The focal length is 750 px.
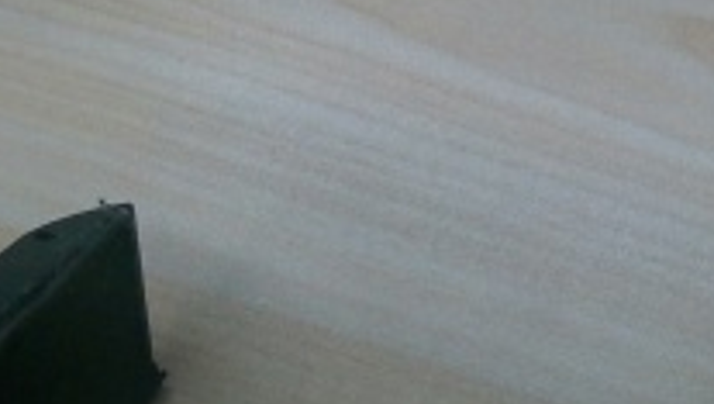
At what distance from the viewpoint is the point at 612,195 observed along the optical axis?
0.11m

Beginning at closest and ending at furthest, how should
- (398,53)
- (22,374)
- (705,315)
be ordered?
(22,374), (705,315), (398,53)

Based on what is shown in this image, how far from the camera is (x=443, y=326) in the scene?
0.329ft

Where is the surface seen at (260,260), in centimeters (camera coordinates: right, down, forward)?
(-1.3, 0.8, 10.7)

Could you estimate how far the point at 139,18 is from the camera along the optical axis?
5.05 inches

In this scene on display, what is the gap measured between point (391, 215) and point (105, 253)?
1.68 inches

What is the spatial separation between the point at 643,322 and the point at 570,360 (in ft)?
0.04

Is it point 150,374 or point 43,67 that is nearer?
point 150,374

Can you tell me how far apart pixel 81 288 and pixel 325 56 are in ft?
0.20

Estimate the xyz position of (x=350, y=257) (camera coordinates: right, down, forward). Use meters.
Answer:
(-0.001, 0.008, 0.106)

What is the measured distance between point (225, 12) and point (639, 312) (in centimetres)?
8.2

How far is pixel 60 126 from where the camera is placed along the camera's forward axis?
0.12 meters

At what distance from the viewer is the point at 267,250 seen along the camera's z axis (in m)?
0.11

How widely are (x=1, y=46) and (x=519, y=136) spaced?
3.38 inches

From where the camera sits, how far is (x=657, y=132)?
11.1cm

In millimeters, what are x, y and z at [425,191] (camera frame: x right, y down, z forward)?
(10, -2, 109)

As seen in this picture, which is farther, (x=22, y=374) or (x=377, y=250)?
(x=377, y=250)

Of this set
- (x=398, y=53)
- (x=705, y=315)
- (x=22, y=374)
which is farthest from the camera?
(x=398, y=53)

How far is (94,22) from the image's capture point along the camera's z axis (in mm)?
129

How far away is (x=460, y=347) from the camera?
99mm

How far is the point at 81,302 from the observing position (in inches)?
2.96

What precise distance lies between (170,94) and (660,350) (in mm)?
82
